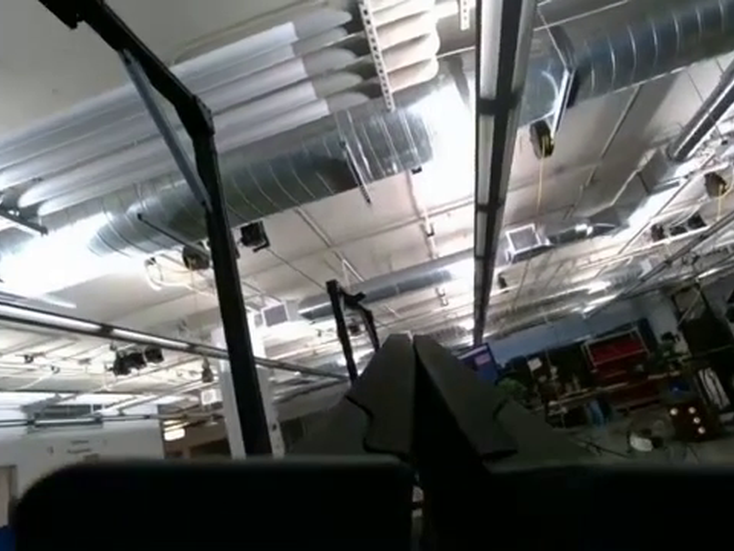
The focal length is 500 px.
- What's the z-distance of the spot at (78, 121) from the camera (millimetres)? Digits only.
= 2101
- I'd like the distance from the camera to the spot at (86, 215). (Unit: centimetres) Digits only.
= 254.3
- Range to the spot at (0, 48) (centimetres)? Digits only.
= 192.9
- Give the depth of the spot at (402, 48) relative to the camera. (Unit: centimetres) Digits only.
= 212.3
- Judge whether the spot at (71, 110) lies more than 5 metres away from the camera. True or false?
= False.
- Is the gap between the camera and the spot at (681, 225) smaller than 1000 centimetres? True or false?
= True.
